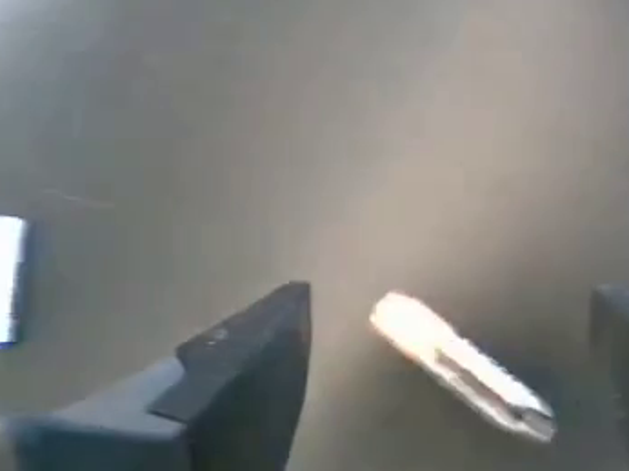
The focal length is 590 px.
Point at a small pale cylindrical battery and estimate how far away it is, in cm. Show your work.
Pixel: (459, 366)
Edge pixels: (378, 300), (551, 439)
Apparent size = √((551 − 378)² + (439 − 300)²) = 222 px
True size ≈ 6.3 cm
Distance = focal length × true size / apparent size = 590 × 6.3 / 222 = 16.7 cm
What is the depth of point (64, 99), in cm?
21.8
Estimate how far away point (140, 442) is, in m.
0.05
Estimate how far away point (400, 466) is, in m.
0.17
